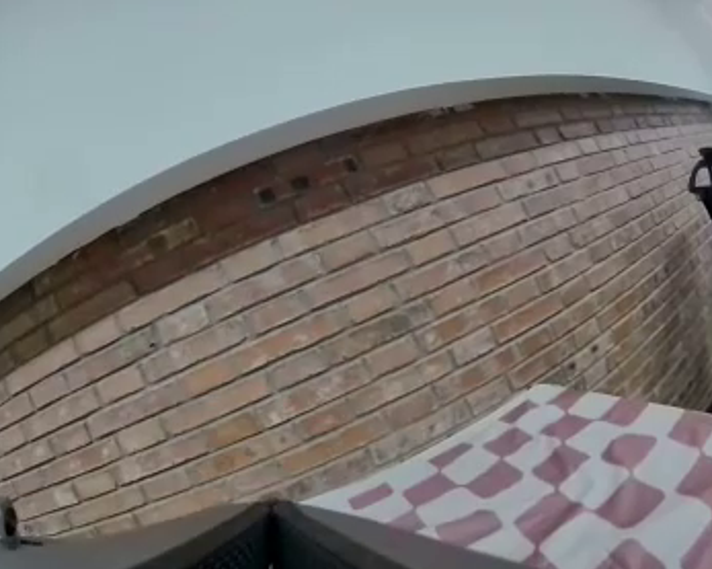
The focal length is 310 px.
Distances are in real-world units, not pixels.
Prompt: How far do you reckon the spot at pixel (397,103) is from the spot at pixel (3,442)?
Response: Just about 117.0 centimetres.

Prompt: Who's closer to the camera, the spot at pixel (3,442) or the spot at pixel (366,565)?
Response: Looks like the spot at pixel (366,565).

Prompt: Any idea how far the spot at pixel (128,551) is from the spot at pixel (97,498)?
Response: Roughly 72.9 centimetres.

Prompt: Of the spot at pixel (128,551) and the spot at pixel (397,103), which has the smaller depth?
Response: The spot at pixel (128,551).

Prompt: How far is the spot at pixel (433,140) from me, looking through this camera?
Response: Roughly 75.0 centimetres.

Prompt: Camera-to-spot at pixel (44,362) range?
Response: Around 44.3 centimetres.

